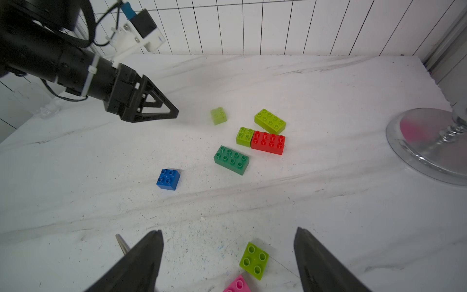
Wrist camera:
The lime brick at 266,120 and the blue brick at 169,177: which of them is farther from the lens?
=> Farther: the lime brick
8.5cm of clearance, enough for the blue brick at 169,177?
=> Yes
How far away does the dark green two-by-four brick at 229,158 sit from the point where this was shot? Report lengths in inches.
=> Around 12.6in.
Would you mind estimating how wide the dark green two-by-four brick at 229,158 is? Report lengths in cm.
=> I'd say 3.4cm.
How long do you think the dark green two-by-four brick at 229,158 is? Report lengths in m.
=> About 0.066m.
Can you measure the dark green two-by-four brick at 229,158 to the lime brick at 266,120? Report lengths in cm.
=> About 12.2cm.
